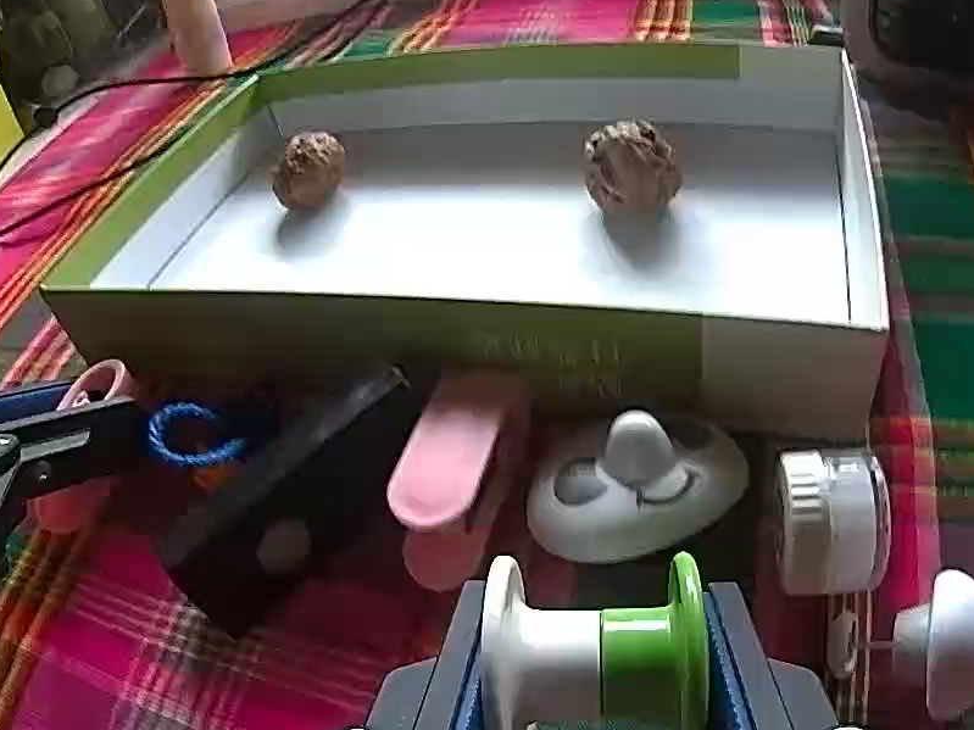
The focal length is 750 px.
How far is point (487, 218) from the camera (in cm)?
23.5
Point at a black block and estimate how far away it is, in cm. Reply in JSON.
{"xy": [288, 507], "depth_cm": 14.5}
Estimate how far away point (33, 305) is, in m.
0.25
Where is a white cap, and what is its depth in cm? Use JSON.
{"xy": [824, 519], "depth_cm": 12.4}
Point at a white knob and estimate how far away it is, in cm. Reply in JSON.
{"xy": [952, 635], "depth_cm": 11.0}
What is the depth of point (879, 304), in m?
0.14
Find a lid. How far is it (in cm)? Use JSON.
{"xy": [599, 343], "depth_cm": 15.5}
